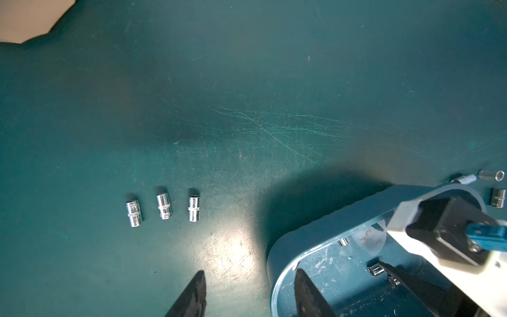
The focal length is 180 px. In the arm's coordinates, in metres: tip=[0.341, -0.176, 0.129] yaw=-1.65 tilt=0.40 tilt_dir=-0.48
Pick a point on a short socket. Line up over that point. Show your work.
Short socket: at (194, 199)
Spot straight below the gripper: (235, 200)
Error right in the image ~ -0.046 m
Error up in the image ~ 0.005 m
Image right, in the arm's axes = (cos(yaw), sin(yaw)) = (cos(-1.65), sin(-1.65)) = (-0.079, -0.997)
Image up, in the arm's axes = (-sin(yaw), cos(yaw)) = (0.997, -0.079)
Move = error right * image right + error up * image up = -0.046 * (-0.079, -0.997) + 0.005 * (0.997, -0.079) = (0.009, 0.045) m
New position = tip + move = (0.341, -0.176) + (0.009, 0.045) = (0.350, -0.131) m
Distance to move = sqrt(0.009**2 + 0.045**2) = 0.046 m
Lined up before moving (within 0.02 m)? 0.046 >= 0.02, so no
